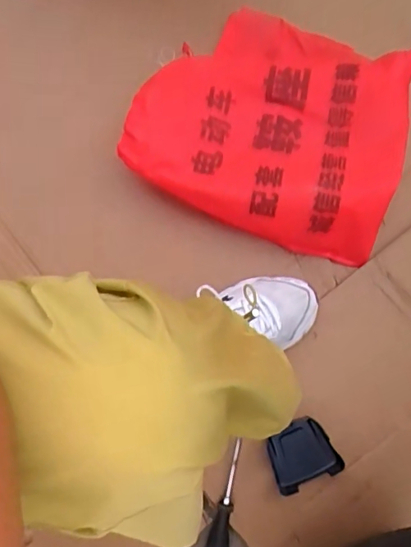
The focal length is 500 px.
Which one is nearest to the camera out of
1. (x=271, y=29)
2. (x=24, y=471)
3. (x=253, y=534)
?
(x=24, y=471)

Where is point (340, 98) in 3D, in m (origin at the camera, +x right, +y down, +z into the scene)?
(0.191, -0.250, 0.716)

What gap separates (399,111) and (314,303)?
0.963 feet

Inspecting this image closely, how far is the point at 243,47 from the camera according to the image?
790 millimetres

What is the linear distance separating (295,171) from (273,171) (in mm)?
31

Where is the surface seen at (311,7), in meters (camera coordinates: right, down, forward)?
(0.192, -0.483, 0.915)

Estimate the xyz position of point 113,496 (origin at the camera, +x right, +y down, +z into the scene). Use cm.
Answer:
(-4.0, 9.8, 22.1)

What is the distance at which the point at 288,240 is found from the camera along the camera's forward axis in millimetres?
714

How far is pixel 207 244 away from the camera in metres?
0.755

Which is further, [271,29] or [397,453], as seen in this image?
[271,29]

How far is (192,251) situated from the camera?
775 millimetres

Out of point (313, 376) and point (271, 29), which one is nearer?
point (313, 376)

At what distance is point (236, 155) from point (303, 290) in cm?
21.0

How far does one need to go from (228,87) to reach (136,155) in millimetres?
171

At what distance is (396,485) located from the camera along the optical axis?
0.674 meters

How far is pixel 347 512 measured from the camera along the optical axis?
0.669 m

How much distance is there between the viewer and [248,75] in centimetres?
75.0

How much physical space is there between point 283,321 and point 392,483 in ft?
0.860

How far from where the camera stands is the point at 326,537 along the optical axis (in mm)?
670

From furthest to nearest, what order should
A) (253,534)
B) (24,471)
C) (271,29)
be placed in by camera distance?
(271,29), (253,534), (24,471)

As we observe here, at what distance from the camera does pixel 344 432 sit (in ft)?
2.279

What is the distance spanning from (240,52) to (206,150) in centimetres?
20.1

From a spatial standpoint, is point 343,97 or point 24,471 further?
point 343,97
